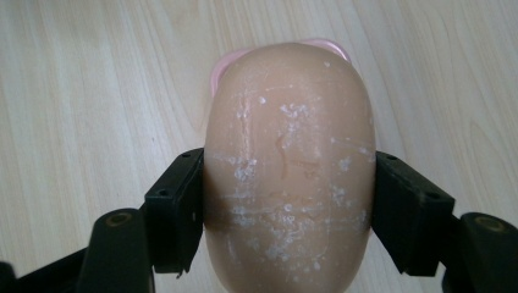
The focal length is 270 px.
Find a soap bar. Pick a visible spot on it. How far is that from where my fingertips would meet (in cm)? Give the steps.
Where the fingertips would meet: pixel (279, 161), depth: about 11.2 cm
Soap bar: pixel (290, 150), depth: about 6.9 cm
Ahead = object depth - fingertip depth = 6.9 - 11.2 = -4.3 cm
Right of the fingertips: about -0.1 cm
Down from the fingertips: about -0.5 cm
Distance = sqrt(ahead^2 + right^2 + down^2) = sqrt((-4.3)^2 + (-0.1)^2 + (-0.5)^2) = 4.3 cm
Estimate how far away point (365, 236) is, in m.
0.082
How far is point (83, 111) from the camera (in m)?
0.191
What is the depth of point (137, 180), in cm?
18.5
